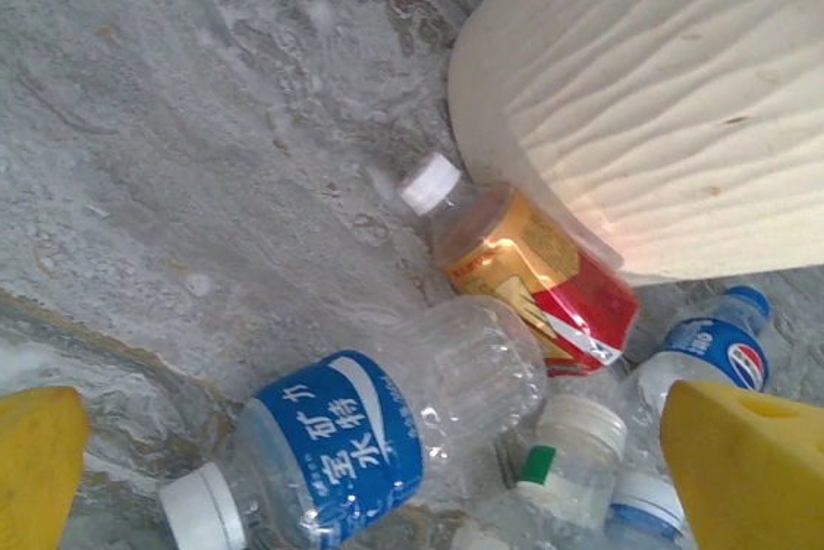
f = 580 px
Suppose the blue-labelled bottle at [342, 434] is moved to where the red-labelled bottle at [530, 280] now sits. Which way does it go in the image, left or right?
right

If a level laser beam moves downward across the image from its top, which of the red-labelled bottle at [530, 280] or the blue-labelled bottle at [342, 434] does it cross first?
the red-labelled bottle

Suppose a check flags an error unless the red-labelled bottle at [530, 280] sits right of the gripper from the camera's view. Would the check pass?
yes

